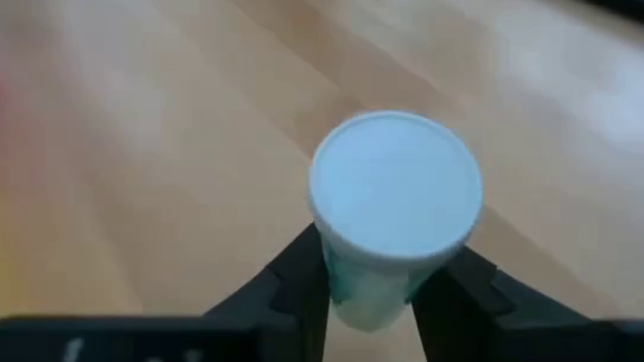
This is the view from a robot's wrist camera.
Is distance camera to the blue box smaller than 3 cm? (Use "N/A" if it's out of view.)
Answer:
N/A
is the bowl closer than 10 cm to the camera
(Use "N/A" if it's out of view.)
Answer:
N/A
From the camera's point of view, is the point at 70,1 more than 50 cm away?
Answer:
no
Quick check: how far is the point at 518,307 from the point at 572,24? A rough figure will do. Use a full sentence.
Answer:
Measured in 3D, the distance from the point at 518,307 to the point at 572,24 is 31 cm.
